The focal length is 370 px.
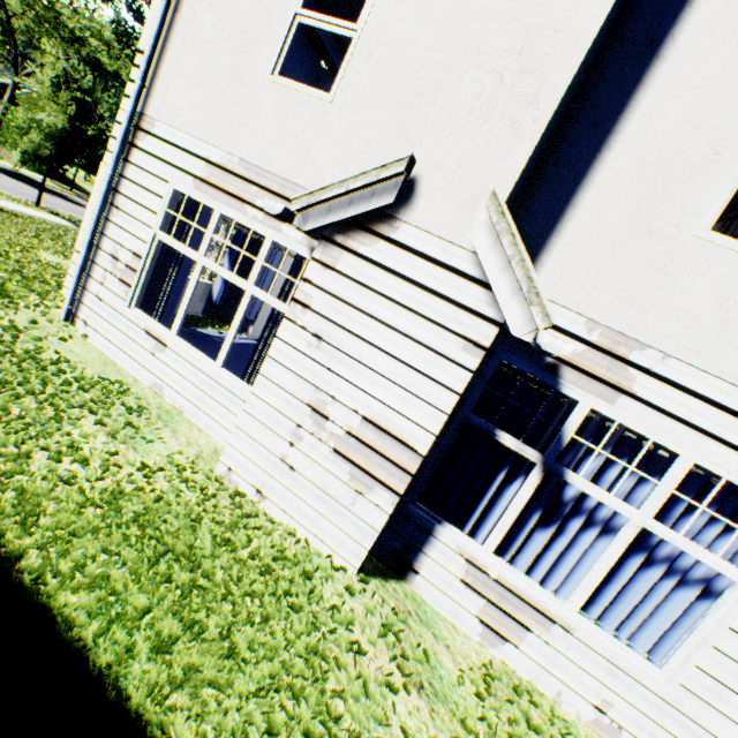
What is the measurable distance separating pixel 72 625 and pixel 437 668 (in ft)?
9.53

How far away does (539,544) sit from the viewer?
3.99 metres

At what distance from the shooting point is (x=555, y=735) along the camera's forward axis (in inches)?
128

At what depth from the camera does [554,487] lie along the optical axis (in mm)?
3938

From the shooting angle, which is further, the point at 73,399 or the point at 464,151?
the point at 73,399

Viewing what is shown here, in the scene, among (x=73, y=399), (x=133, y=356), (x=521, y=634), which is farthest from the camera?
(x=133, y=356)

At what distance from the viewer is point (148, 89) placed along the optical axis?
5320 millimetres

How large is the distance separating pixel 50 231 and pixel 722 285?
765 inches

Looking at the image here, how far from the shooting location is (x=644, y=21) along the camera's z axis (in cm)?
330

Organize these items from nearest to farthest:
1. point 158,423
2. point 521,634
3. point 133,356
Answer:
point 521,634
point 158,423
point 133,356

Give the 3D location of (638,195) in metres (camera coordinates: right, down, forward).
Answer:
(2.45, -1.58, 3.36)

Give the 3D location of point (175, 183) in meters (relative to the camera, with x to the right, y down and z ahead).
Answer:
(-2.72, -2.60, 5.19)

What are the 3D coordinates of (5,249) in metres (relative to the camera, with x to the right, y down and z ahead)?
(-8.23, -2.70, 8.35)

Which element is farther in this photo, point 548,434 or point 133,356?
point 133,356

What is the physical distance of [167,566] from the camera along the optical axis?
2.87 metres

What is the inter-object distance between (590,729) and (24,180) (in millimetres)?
36274

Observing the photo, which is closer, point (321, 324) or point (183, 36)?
point (321, 324)

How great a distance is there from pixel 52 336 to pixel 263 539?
4.55 meters

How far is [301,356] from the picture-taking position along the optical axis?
12.9ft

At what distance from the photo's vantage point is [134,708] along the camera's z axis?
2.03 m

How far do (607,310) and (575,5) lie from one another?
2.49m

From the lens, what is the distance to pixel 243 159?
4.80 meters

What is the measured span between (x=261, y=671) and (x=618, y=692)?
11.4 feet
